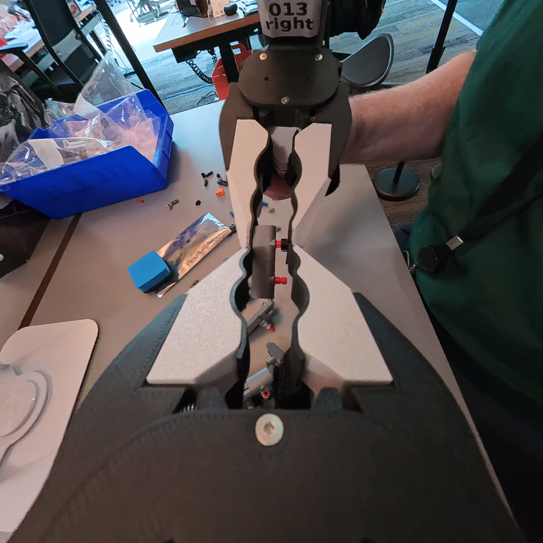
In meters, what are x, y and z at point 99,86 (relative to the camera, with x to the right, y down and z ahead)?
(-0.347, -0.373, 0.459)

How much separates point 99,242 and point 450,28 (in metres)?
3.199

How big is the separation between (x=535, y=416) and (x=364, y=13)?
7.563ft

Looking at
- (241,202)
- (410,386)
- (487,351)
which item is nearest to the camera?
(410,386)

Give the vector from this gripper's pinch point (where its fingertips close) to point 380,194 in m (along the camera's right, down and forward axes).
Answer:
(0.599, -0.409, 1.098)

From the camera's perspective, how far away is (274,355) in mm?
239

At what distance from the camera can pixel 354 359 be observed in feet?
0.222

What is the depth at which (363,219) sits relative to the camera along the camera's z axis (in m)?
0.335

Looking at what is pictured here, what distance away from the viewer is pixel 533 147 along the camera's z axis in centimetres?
14.6

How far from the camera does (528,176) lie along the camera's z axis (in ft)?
0.501

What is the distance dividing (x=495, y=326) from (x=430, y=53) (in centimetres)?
272.4

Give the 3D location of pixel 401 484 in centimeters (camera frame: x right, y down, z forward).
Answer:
(2.4, 3.9, 4.2)

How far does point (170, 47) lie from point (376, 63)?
147.5cm

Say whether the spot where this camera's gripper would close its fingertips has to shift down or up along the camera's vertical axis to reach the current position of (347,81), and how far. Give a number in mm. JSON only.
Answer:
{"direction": "up", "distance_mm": 314}

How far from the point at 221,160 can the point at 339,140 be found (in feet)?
1.263

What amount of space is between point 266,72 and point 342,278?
0.225 meters

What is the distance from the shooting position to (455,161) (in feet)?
0.691

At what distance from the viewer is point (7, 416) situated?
288 millimetres

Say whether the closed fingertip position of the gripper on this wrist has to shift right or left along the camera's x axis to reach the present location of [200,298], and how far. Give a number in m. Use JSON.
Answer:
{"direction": "left", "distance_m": 0.028}

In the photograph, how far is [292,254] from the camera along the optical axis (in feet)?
0.401

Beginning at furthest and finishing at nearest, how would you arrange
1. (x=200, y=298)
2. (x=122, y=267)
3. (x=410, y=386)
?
(x=122, y=267), (x=200, y=298), (x=410, y=386)

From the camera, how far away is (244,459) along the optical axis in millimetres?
45

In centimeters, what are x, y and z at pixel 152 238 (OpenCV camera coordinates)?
(-21.4, -6.0, 41.0)

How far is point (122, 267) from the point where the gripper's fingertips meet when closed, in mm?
350

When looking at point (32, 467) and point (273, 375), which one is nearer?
point (273, 375)

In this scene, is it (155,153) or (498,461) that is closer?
(498,461)

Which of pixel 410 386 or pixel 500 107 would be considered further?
pixel 500 107
